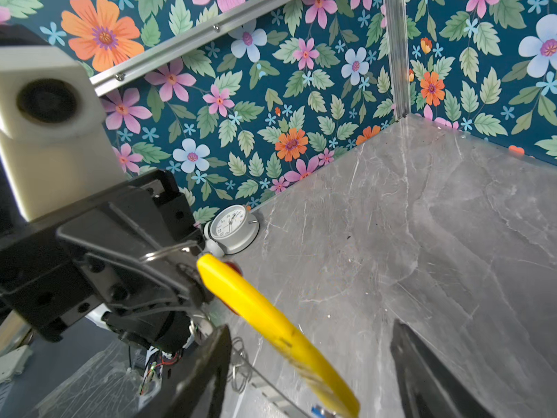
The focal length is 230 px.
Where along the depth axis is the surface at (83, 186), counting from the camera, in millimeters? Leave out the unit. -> 154
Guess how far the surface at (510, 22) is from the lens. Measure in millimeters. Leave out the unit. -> 355
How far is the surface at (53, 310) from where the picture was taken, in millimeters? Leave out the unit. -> 148
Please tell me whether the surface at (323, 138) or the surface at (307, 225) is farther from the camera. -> surface at (323, 138)
